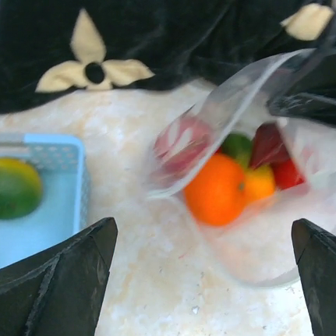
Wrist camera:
Is the gripper going to be short of the green-yellow fruit @ 2,187 even after moving 0.083 meters in the direction it points?
[1] Yes
[2] No
[1] Yes
The orange fruit @ 218,189: nearer than 0.06 meters to the end effector's fingertips?
[1] Yes
[2] No
[2] No
How far does the hand need to go straight ahead to be even with the light-blue basket @ 66,207?
[1] 0.03 meters
[2] 0.15 meters
[3] 0.05 meters
[4] 0.09 meters
[2] 0.15 meters
Please say if the light-blue basket @ 66,207 is on the left or right of the tool.
[1] left
[2] right
[1] left
